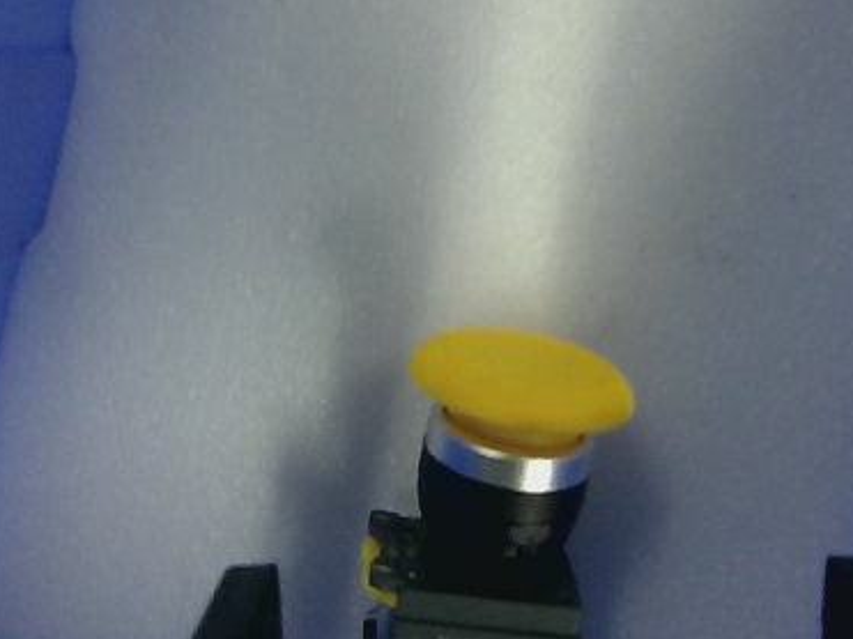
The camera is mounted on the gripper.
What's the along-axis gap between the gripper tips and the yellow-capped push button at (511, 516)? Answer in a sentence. The along-axis distance from the fingertips to the yellow-capped push button at (511, 516) works out to 2 cm.
